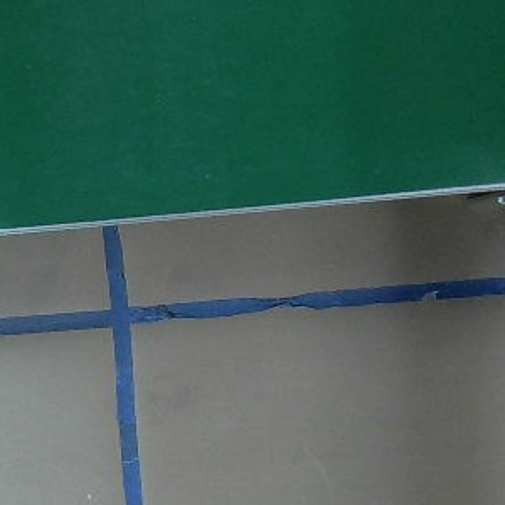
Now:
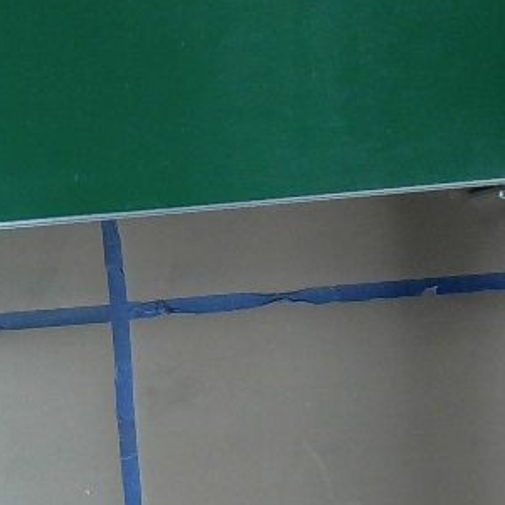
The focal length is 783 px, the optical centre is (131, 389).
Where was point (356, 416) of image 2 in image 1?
[356, 421]
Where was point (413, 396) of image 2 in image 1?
[413, 400]
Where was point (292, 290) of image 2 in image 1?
[292, 295]
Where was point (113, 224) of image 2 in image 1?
[115, 230]
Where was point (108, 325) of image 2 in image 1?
[109, 330]
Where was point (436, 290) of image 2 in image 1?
[436, 295]
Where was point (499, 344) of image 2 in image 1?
[499, 348]
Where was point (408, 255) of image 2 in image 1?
[408, 260]
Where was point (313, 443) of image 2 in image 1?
[314, 447]
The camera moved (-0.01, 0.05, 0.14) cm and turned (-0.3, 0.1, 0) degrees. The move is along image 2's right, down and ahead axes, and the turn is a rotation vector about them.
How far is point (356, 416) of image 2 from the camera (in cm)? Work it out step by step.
In image 1: (356, 421)
Lens distortion: small
Without the rotation = (356, 421) rotated by (0.3, -0.1, 0) degrees = (354, 417)
Parallax in x = 354 - 356 = -2 px, too small to triangulate
Estimated depth: about 45.2 cm
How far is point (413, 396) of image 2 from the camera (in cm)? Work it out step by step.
In image 1: (413, 400)
Lens distortion: small
Without the rotation = (413, 400) rotated by (0.3, -0.1, 0) degrees = (411, 396)
Parallax in x = 411 - 413 = -2 px, too small to triangulate
Estimated depth: about 45.1 cm
